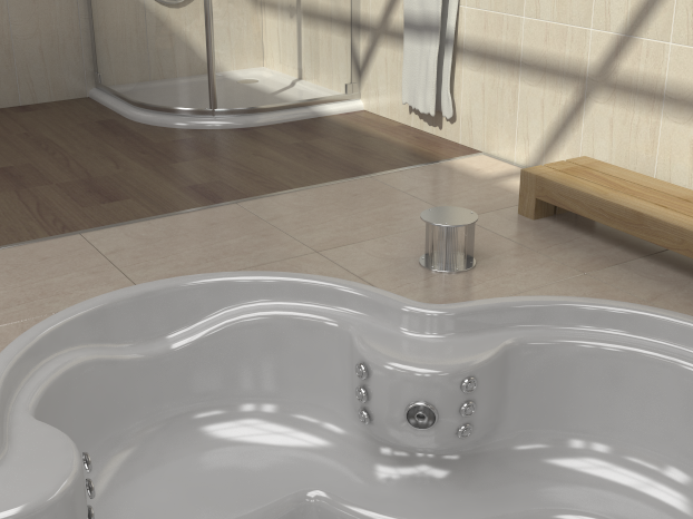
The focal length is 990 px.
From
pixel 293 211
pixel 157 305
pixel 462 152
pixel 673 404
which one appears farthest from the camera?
pixel 462 152

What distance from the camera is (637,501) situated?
2289mm

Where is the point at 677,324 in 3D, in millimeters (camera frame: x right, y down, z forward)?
(747, 147, 2247)

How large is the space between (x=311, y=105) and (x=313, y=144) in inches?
17.1

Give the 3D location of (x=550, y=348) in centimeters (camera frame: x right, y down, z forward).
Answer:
(48, 21, 232)

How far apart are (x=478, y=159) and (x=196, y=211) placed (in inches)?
42.1

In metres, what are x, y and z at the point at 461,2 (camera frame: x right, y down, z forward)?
(0.41, -0.91, 3.52)

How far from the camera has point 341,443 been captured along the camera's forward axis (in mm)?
2462

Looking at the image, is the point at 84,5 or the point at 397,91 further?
the point at 84,5

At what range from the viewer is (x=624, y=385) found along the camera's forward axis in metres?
2.31

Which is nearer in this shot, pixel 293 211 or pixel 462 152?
pixel 293 211

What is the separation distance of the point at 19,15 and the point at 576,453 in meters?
3.05

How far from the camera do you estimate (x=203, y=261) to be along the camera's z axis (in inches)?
103

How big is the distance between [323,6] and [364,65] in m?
0.31

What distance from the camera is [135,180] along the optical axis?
329 cm

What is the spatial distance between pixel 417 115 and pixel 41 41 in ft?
5.55

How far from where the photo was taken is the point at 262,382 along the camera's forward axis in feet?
8.29

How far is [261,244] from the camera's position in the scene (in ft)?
8.99

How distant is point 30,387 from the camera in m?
2.10

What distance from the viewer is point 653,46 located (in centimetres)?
285

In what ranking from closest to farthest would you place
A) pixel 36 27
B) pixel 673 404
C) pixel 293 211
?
pixel 673 404, pixel 293 211, pixel 36 27

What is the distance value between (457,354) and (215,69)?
204 cm

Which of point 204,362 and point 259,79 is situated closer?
point 204,362
